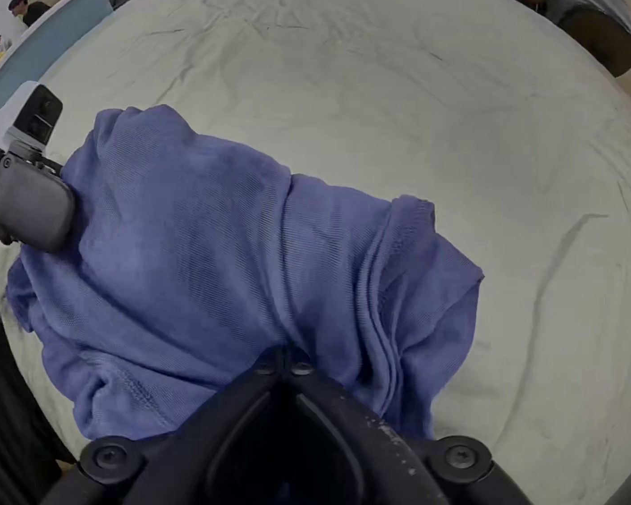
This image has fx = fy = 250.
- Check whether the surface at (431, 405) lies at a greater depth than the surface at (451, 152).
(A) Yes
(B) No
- (B)
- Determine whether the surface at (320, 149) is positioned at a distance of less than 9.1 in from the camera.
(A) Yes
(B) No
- (A)
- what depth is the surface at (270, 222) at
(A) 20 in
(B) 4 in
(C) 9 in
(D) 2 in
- (B)
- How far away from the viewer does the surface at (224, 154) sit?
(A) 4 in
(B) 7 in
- (A)
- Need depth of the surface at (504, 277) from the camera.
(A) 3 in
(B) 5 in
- (B)
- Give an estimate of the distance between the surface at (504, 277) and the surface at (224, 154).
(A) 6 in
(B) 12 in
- (A)
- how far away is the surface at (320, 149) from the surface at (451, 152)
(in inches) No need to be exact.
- 3 in.
